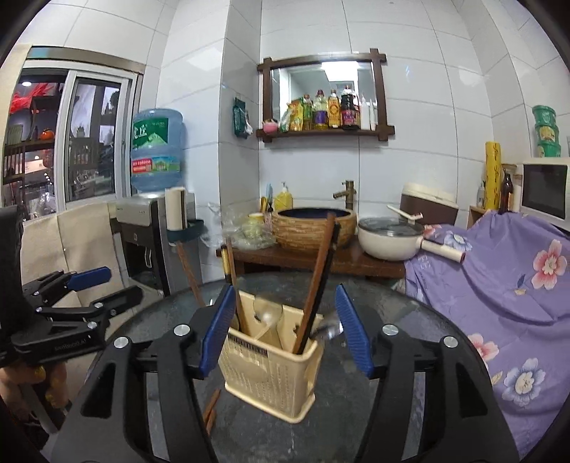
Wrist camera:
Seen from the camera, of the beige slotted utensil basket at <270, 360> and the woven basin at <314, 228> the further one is the woven basin.
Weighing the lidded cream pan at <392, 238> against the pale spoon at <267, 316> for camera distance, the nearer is the pale spoon.
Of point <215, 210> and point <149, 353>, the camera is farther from point <215, 210>.
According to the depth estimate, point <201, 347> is 69 mm from the camera.
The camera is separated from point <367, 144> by 1067 mm.
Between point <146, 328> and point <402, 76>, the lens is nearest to point <146, 328>.
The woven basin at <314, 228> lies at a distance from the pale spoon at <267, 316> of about 601 mm.
